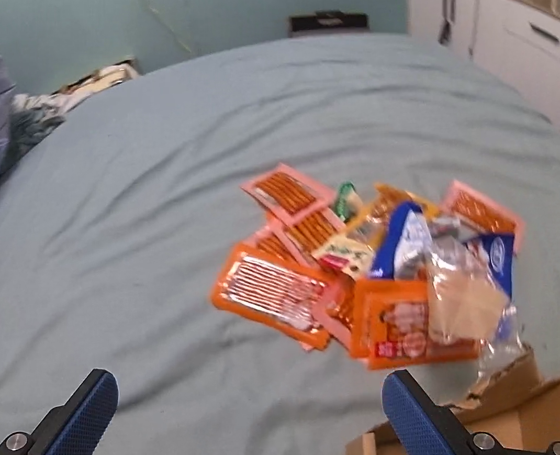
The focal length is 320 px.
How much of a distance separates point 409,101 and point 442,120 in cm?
7.6

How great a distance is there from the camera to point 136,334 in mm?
266

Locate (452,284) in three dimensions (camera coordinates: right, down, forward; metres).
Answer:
(0.110, 0.032, 0.182)

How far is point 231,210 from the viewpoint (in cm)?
36.6

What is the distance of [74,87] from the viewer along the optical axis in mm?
1265

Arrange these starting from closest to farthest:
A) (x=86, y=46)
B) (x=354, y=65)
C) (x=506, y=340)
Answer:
(x=506, y=340) < (x=354, y=65) < (x=86, y=46)

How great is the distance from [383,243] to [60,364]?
12.87 inches

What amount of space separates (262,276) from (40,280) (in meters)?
0.29

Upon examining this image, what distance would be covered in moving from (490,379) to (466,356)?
0.331 ft

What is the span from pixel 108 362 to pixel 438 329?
0.27 m

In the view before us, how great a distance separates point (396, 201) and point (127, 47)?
1.75m

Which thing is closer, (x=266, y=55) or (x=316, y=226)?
(x=316, y=226)

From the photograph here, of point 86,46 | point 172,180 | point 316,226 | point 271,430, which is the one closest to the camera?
point 271,430

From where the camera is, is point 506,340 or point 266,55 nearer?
point 506,340

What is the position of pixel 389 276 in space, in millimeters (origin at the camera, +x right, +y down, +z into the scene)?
(86, 37, 243)

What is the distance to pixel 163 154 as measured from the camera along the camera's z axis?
1.542 ft

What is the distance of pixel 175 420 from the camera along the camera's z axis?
0.21 meters

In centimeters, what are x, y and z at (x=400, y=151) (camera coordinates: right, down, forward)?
(16.5, -10.8, 41.8)

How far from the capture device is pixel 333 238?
0.29m

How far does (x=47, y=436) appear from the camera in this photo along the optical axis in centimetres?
5.3

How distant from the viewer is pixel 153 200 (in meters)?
0.40

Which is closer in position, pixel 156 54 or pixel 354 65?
pixel 354 65

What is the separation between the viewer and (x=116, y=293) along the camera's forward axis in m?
0.30
